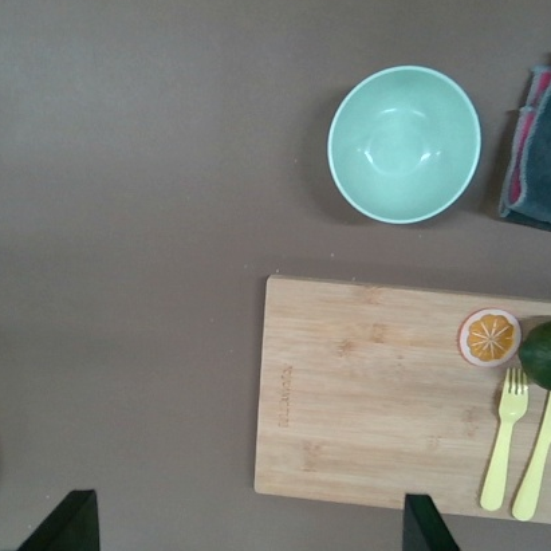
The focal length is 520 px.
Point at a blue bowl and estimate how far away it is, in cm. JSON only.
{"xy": [404, 134], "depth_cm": 45.3}
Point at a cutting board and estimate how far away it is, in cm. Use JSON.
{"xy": [374, 412], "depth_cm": 52.7}
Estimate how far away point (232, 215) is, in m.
0.495
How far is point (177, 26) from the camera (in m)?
0.452
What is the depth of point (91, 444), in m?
0.579
